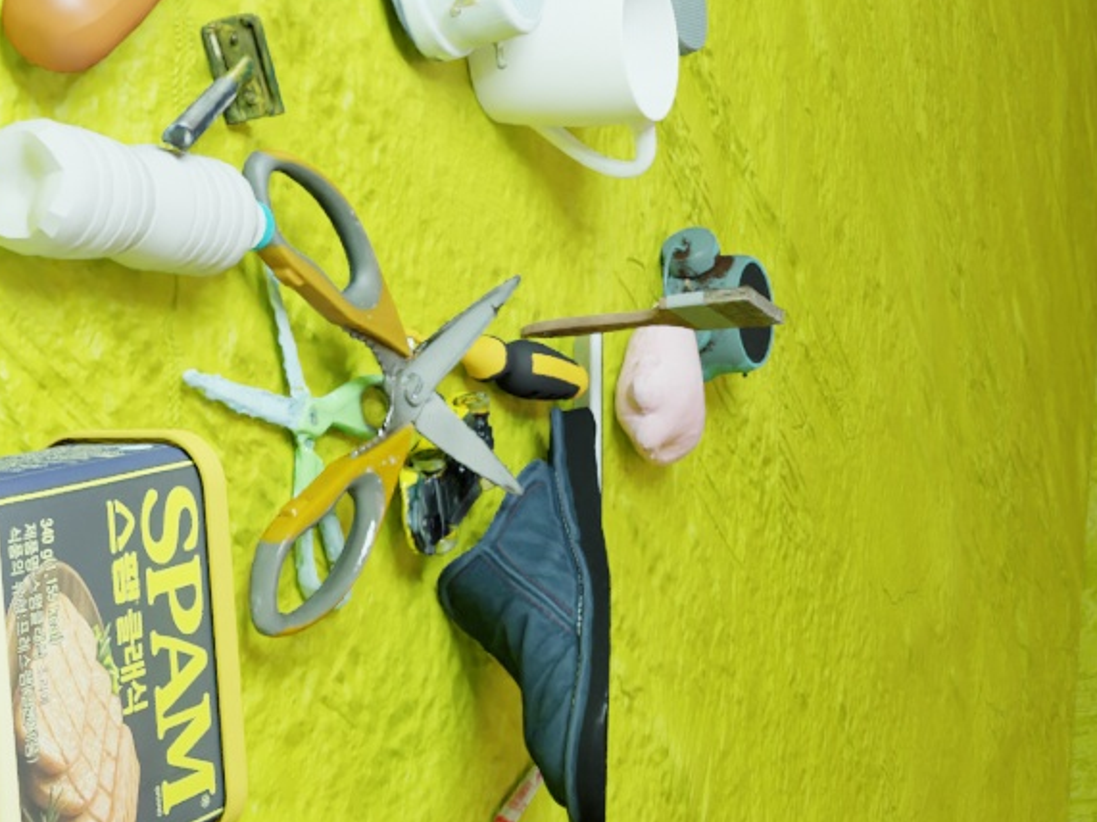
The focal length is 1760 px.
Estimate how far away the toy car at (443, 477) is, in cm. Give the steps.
Edge pixels: (490, 416), (407, 533)
Physical span across the line of sight: about 6.7 cm
Span in the image = sqrt((490 - 407)^2 + (533 - 416)^2) = 143 px
Depth = focal length * physical span / span in the image = 1760 * 6.7 / 143 = 82.5 cm
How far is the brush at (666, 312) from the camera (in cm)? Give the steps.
Edge pixels: (523, 327), (783, 316)
Physical span across the line of sight: about 13.4 cm
Span in the image = sqrt((783 - 523)^2 + (327 - 316)^2) = 260 px
Depth = focal length * physical span / span in the image = 1760 * 13.4 / 260 = 90.7 cm
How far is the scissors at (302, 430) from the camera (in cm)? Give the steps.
Edge pixels: (260, 268), (310, 594)
Physical span across the line of sight: about 13.8 cm
Span in the image = sqrt((310 - 260)^2 + (594 - 268)^2) = 330 px
Depth = focal length * physical span / span in the image = 1760 * 13.8 / 330 = 73.6 cm
